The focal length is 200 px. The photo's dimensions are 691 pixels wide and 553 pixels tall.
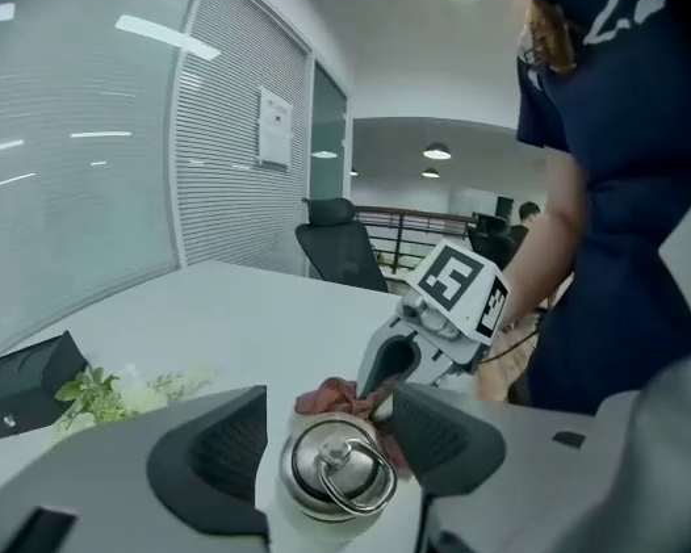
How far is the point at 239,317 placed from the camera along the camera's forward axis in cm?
39.5

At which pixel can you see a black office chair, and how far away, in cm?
(338, 242), 99.6 cm

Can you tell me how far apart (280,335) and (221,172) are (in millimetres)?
922

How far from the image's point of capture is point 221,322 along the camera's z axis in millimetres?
369

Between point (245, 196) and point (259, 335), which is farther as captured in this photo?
point (245, 196)

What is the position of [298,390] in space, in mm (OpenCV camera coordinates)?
(-62, 155, 238)

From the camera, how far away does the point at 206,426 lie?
0.128 feet

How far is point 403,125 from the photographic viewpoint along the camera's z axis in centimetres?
230.0

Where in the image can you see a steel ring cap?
(335, 470)

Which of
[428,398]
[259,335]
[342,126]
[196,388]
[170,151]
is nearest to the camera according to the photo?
[428,398]

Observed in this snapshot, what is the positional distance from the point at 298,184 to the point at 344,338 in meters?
1.429

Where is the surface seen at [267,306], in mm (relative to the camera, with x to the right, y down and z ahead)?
(-186, 71, 445)

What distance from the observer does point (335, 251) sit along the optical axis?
0.966 meters

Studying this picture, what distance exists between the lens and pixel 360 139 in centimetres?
270.3

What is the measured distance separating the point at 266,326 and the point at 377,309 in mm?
258

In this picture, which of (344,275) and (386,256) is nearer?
(344,275)

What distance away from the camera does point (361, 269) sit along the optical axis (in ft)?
3.438

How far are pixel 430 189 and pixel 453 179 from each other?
369 mm

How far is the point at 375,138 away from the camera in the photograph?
263.9cm
